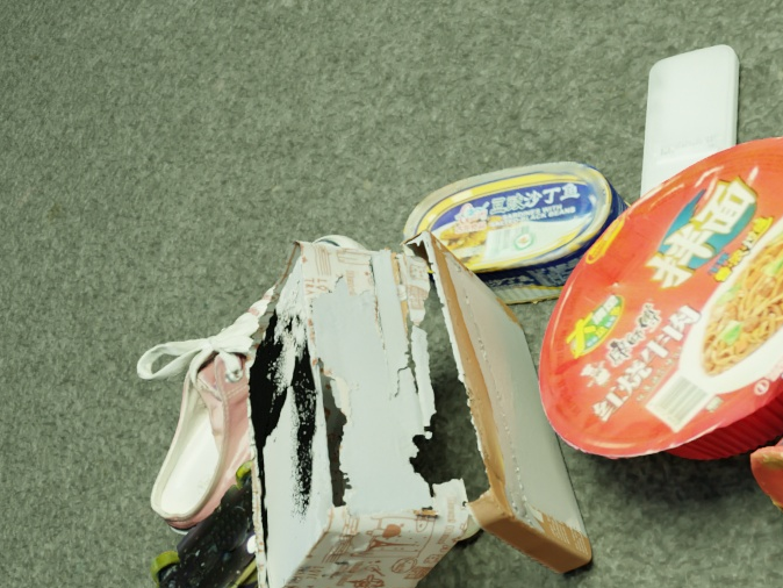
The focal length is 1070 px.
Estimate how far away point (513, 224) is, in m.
0.653
